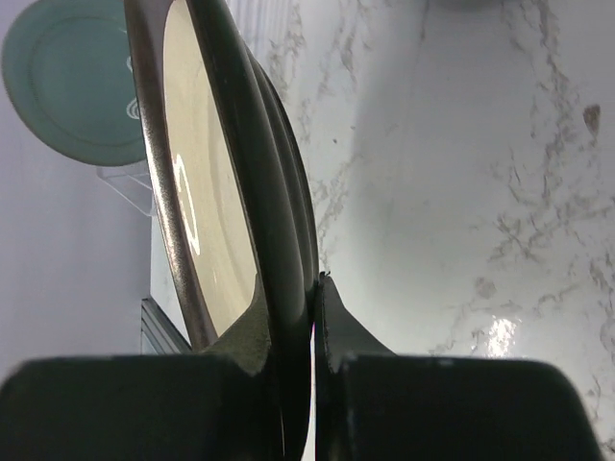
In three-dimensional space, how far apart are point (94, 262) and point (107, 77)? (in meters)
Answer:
About 0.405 meters
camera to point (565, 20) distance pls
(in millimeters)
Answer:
About 189 millimeters
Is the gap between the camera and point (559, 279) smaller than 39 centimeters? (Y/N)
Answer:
Y
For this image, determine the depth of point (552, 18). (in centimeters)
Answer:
About 19.4 centimeters
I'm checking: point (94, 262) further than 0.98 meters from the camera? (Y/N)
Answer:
N
